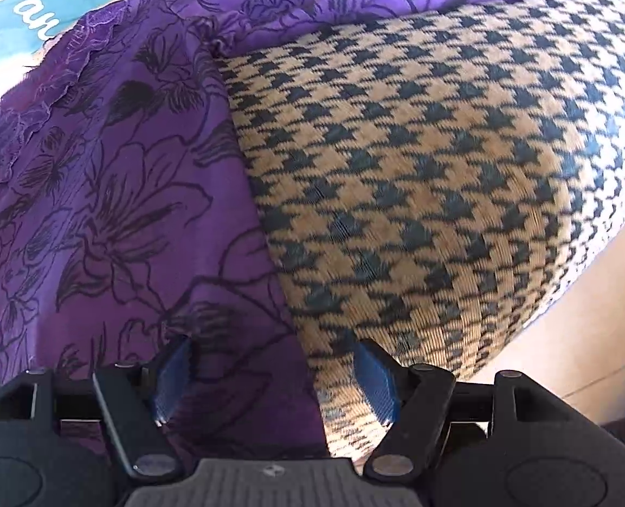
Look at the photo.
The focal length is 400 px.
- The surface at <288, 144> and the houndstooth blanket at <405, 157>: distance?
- About 2.4 in.
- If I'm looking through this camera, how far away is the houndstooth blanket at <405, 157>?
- About 7.3 in.
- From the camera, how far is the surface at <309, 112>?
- About 8.3 in.
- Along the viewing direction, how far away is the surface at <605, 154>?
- About 7.3 in.
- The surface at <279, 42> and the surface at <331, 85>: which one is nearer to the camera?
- The surface at <331, 85>.
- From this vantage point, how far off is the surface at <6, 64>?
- About 15.8 in.
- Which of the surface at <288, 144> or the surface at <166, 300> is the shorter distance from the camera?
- The surface at <166, 300>.
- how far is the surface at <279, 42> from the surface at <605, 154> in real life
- About 8.8 in.
